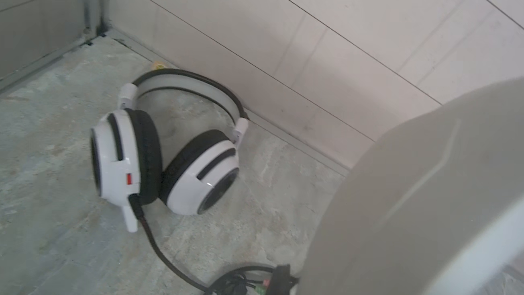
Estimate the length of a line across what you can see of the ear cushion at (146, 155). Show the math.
Real size ≈ 9.0 cm
Opposite edges: (139, 110), (154, 199)
Size in pixels = √((154 − 139)² + (199 − 110)²) = 90 px
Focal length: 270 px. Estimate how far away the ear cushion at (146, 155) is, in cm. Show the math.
Depth = focal length × real size ÷ size in pixels = 270 × 9.0 ÷ 90 = 27.0 cm
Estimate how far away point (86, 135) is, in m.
0.340
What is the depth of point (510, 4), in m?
0.323
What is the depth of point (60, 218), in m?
0.282
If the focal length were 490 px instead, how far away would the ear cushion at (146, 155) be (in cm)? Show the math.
Depth = focal length × real size ÷ size in pixels = 490 × 9.0 ÷ 90 = 49.0 cm
